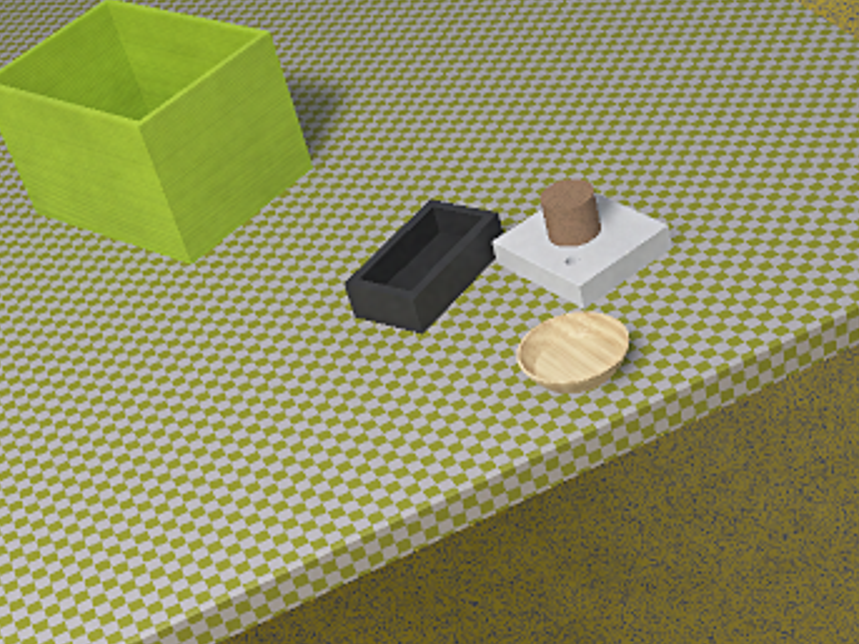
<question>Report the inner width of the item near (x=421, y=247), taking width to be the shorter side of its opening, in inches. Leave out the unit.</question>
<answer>1.6</answer>
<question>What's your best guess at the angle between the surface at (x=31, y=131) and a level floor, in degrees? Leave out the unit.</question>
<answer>90</answer>
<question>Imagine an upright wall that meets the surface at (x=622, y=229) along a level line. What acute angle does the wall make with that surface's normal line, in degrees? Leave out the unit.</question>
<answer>0</answer>
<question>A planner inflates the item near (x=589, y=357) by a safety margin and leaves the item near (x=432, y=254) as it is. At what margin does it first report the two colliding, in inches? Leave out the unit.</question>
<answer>3.1</answer>
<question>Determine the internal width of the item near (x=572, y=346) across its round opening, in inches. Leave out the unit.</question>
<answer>2.5</answer>
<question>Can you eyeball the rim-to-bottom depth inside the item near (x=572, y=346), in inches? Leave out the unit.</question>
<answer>0.5</answer>
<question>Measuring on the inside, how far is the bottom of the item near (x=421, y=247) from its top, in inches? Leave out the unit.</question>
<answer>0.8</answer>
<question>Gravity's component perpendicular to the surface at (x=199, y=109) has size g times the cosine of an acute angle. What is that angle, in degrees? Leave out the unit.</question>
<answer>90</answer>
